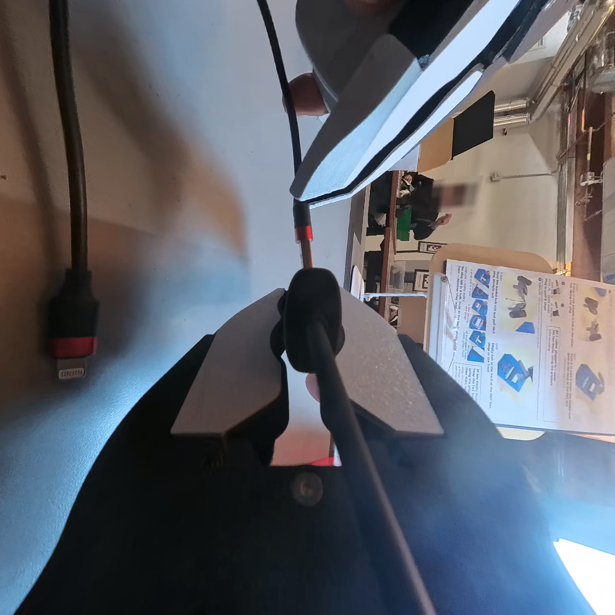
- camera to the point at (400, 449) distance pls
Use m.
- 0.061 meters
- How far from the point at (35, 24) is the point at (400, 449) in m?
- 0.144 meters
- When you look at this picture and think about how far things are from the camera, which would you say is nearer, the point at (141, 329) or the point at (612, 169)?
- The point at (141, 329)
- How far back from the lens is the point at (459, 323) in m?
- 0.465 meters
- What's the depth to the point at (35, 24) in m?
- 0.069 meters
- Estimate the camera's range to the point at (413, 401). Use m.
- 0.071 meters
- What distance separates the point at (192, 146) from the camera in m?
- 0.120 meters
